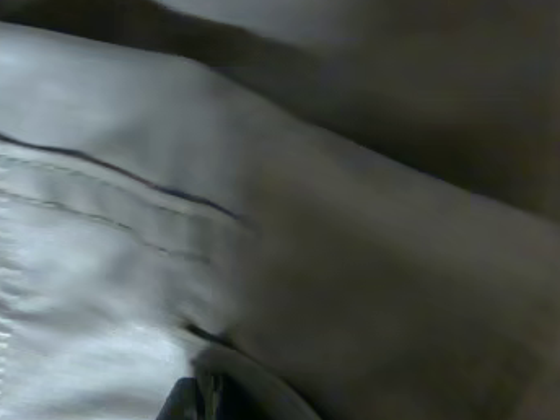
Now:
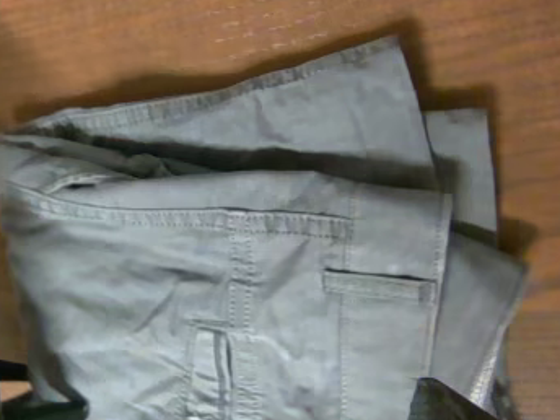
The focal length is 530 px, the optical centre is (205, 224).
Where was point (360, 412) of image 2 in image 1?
out of view
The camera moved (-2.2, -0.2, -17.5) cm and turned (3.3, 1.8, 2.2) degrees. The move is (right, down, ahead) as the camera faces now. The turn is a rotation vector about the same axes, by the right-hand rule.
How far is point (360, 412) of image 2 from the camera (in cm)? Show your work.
Same point in image 1: out of view, so can't triangulate
Depth ≈ 25.5 cm
